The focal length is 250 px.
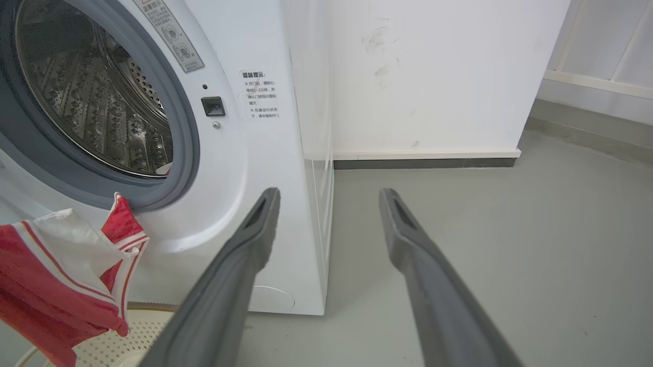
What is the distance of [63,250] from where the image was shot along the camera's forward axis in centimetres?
28.1

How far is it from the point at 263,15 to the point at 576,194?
106.8 cm

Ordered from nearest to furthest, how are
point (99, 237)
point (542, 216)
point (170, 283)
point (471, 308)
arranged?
point (471, 308), point (99, 237), point (170, 283), point (542, 216)

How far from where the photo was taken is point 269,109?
0.854 feet

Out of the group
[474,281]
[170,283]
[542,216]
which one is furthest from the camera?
[542,216]

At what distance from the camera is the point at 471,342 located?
5.5cm

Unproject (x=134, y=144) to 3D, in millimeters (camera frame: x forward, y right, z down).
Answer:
(641, -497, -96)

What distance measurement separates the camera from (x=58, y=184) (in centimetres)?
38.3

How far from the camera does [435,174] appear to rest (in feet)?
3.093

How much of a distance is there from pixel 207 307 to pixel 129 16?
0.995 ft

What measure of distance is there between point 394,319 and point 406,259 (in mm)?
546

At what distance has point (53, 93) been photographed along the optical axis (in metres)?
0.493

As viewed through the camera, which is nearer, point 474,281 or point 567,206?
point 474,281

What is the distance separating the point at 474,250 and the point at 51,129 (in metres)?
0.950

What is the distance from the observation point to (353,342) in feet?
1.668

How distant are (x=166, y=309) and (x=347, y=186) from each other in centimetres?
64.8

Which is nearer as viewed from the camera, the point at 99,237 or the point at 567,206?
the point at 99,237

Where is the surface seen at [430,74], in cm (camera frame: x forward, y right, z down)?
(76.8, 32.6, -33.1)

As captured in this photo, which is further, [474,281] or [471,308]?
[474,281]

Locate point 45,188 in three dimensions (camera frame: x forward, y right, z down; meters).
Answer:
(0.391, -0.463, 0.013)

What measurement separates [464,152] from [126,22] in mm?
976

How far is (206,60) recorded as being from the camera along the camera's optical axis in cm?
25.3

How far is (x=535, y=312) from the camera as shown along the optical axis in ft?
1.706
